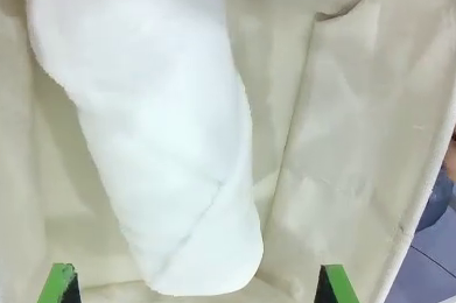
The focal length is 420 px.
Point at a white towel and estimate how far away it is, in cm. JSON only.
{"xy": [156, 140], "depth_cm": 17.9}
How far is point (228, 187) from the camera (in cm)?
20.3
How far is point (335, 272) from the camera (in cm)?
13.2
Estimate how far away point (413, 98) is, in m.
0.211
